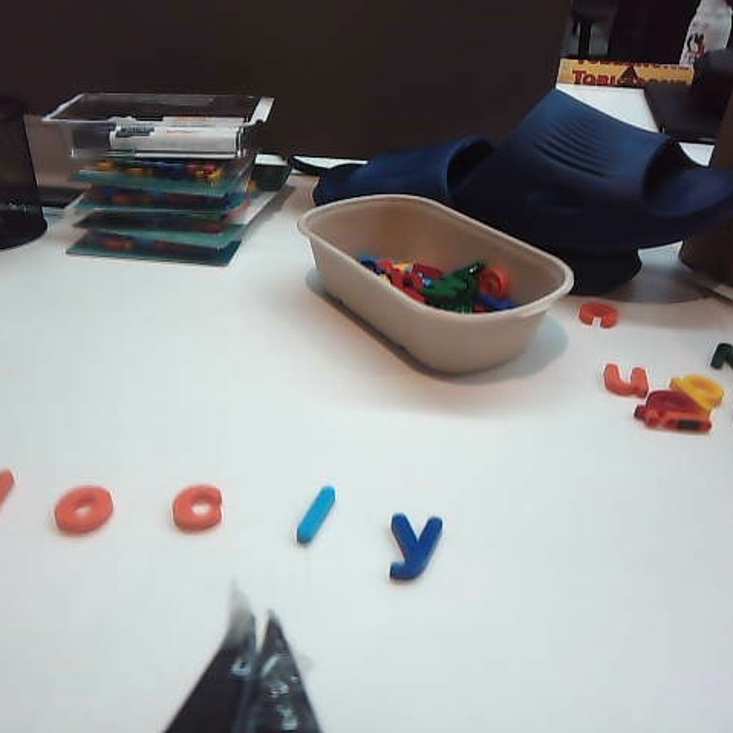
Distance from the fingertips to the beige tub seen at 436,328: 11.8 inches.
